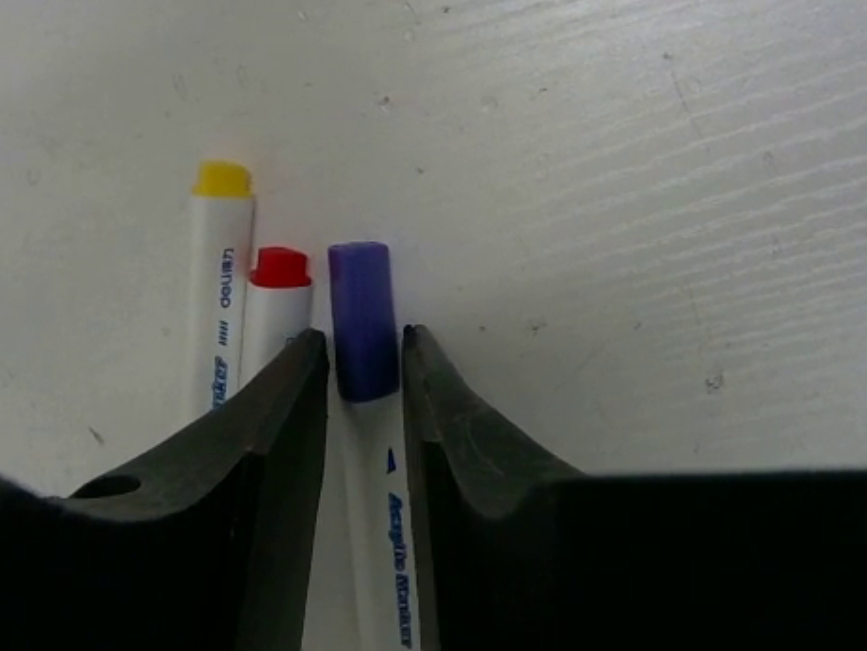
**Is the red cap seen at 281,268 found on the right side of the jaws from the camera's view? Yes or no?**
No.

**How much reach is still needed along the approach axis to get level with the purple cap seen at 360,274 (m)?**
About 0.009 meters.

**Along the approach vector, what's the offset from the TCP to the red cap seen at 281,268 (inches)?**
About 0.5 inches.

